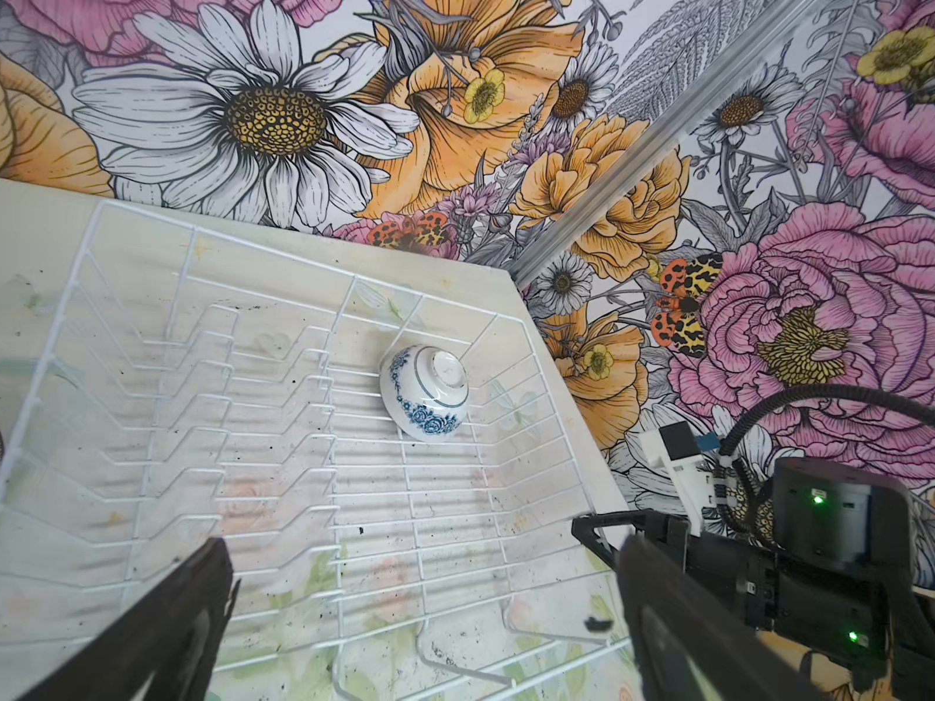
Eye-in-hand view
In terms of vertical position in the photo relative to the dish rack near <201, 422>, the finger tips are further down.
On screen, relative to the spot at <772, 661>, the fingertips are higher.
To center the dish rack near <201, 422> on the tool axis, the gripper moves 198 mm to the left and 133 mm down.
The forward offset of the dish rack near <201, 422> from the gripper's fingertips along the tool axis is 225 mm.
